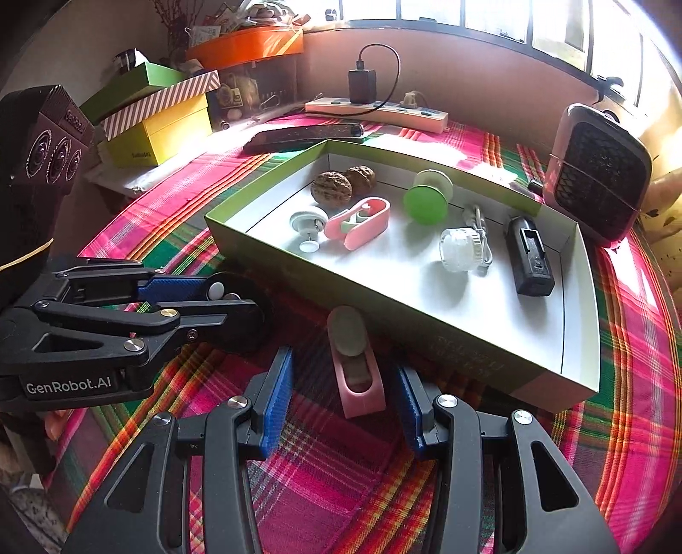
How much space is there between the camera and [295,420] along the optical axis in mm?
110

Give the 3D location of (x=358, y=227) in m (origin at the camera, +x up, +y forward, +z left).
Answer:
(0.037, 0.163, -0.012)

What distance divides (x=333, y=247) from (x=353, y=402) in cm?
10.7

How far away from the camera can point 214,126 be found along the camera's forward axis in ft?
1.441

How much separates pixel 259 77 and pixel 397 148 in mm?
401

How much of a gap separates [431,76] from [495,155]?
0.260 m

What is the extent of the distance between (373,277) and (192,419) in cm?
12.4

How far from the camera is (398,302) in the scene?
0.338 ft

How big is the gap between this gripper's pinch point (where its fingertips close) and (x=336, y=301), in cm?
2.9

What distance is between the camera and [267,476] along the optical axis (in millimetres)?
92

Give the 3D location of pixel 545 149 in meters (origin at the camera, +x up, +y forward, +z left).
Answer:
(0.278, 0.354, -0.420)

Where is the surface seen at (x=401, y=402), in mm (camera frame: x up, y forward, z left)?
(-44, 90, -24)

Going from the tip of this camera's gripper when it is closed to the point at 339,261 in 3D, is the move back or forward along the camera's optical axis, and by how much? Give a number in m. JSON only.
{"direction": "forward", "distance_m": 0.039}

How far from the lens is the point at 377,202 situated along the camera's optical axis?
0.600ft

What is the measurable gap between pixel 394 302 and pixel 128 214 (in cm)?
34.1

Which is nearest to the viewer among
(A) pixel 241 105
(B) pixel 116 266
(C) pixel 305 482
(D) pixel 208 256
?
(C) pixel 305 482

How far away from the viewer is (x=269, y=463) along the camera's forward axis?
3.79 inches

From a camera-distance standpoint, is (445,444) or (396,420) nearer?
(445,444)

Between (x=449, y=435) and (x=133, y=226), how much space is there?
1.093 feet

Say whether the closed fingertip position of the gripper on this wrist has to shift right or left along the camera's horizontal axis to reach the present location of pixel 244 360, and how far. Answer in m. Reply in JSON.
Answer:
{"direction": "left", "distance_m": 0.052}

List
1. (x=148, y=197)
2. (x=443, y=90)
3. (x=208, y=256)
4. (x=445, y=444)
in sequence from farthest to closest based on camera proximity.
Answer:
(x=443, y=90), (x=148, y=197), (x=208, y=256), (x=445, y=444)

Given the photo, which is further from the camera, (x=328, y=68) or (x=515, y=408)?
(x=328, y=68)

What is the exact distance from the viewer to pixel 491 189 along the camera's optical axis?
17.5 centimetres

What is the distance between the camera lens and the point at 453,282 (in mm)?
154

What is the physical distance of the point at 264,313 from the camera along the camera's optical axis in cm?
13.5

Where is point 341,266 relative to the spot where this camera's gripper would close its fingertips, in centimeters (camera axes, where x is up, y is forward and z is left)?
(4.9, 3.6, 0.0)

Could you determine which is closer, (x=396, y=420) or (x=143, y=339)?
(x=143, y=339)
